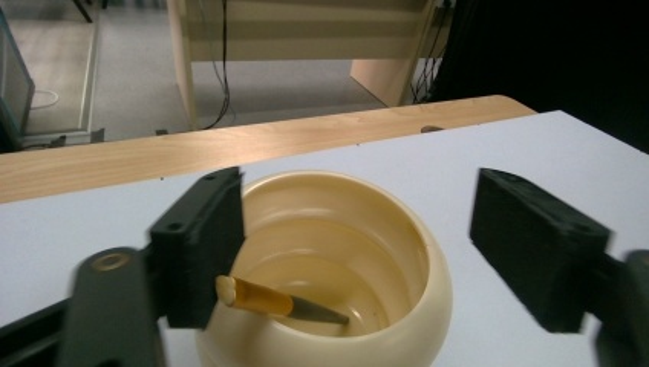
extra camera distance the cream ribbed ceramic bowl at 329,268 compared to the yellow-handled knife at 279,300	89 mm
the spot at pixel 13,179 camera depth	287 mm
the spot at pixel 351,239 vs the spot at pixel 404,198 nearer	The spot at pixel 351,239
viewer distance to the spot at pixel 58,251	218 mm
